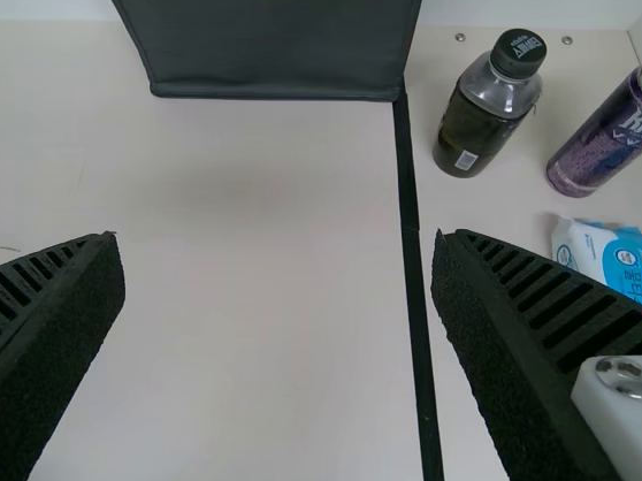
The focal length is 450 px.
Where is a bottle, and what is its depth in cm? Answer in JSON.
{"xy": [497, 91], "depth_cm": 39.3}
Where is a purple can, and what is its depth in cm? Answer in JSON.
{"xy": [637, 116], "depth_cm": 37.8}
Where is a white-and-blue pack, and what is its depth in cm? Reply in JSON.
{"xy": [617, 256], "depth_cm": 42.3}
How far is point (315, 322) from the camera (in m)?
0.435
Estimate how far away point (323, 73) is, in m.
0.516
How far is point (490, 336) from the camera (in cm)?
8.1
